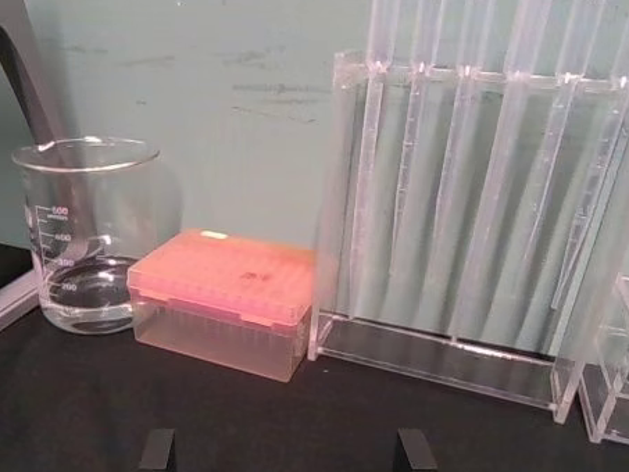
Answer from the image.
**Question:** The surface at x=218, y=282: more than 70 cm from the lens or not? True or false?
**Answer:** false

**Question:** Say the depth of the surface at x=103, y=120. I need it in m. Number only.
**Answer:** 0.413

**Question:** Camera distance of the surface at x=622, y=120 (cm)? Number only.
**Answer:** 30.4

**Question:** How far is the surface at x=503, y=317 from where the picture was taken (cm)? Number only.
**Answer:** 38.1

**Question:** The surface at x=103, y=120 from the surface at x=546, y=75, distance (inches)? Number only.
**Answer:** 12.0

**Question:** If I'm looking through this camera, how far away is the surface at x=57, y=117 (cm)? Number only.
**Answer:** 38.7

